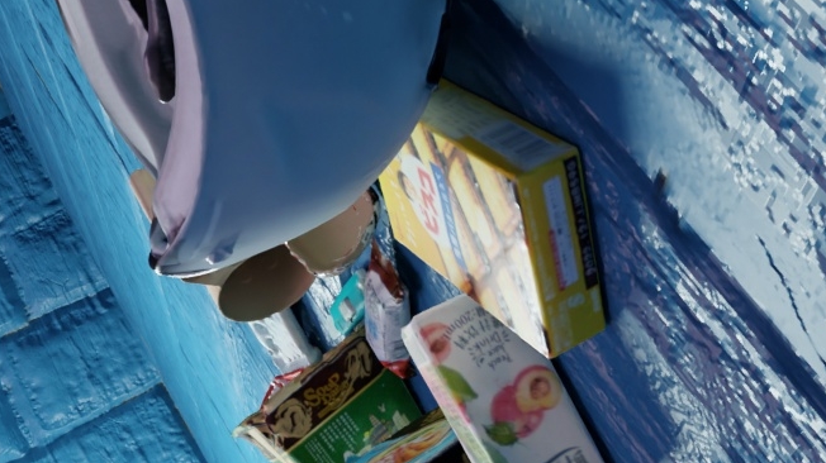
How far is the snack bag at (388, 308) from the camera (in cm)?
71.6
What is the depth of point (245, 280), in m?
0.820
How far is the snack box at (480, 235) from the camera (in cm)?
50.2
